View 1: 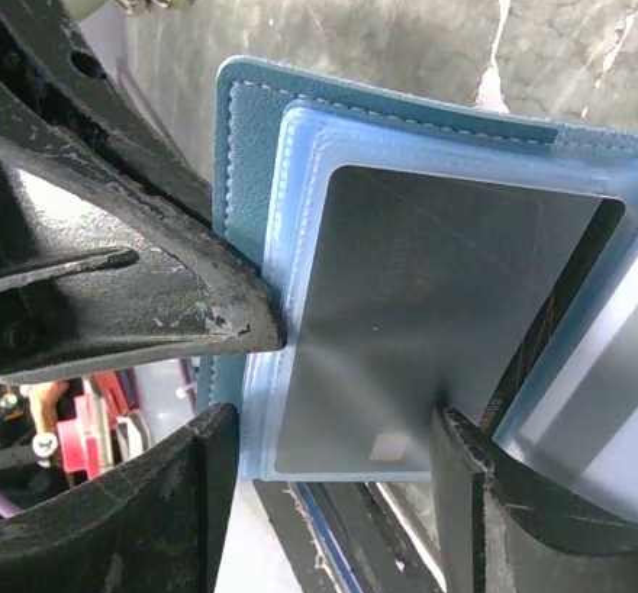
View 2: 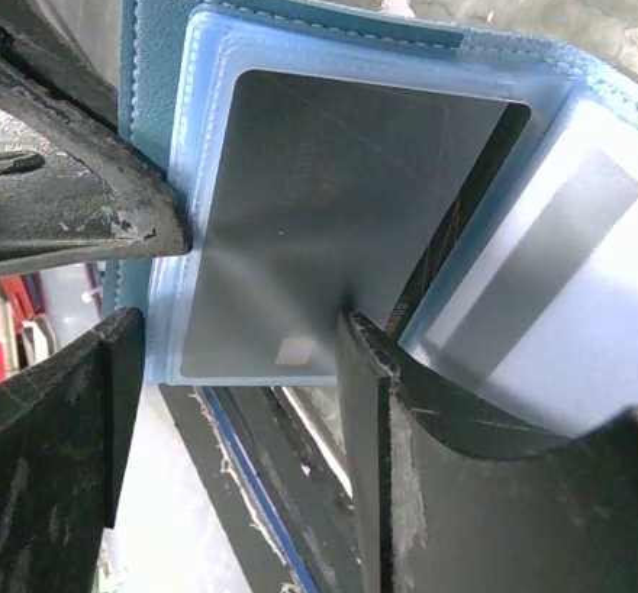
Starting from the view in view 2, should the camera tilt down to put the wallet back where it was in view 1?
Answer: No.
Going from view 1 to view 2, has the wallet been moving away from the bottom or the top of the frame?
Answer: The bottom.
